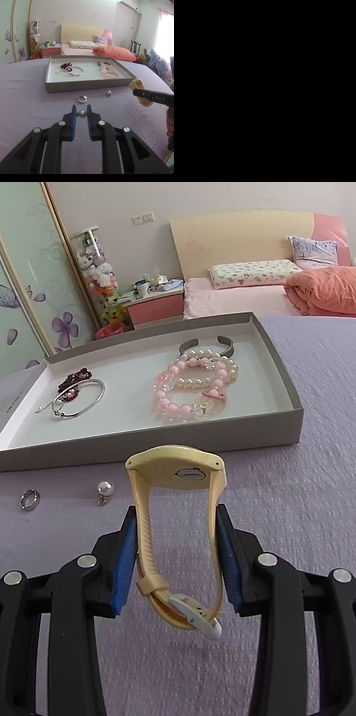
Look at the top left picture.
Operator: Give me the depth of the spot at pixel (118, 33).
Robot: 2.15 m.
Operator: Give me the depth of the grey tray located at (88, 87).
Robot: 0.23 m.
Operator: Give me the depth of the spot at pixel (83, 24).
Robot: 1.72 m.
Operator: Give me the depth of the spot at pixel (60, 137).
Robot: 0.05 m.
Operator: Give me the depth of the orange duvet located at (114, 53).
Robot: 1.17 m.
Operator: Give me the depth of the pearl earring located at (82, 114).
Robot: 0.11 m.
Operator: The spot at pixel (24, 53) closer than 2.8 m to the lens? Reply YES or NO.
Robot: YES.
